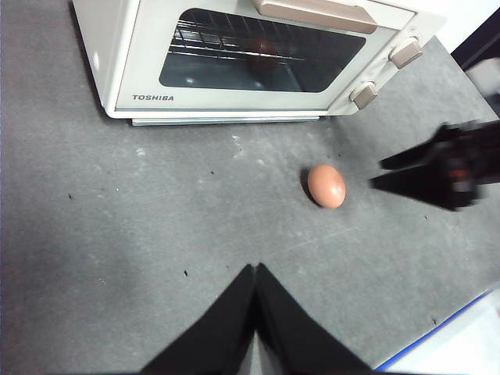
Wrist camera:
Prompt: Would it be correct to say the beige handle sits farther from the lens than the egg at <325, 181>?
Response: no

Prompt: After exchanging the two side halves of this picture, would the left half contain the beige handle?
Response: yes

